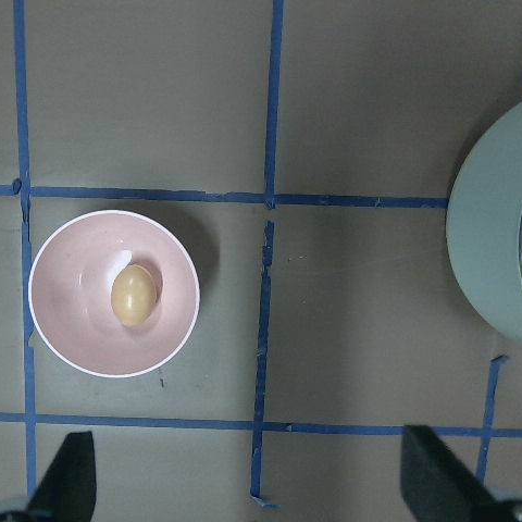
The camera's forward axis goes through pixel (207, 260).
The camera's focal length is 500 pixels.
**Question:** What are the components, in m, of the vector that starts at the fingertips and ends at the egg? Use camera axes x forward, y left, z up.
**Answer:** (0.310, 0.081, 0.027)

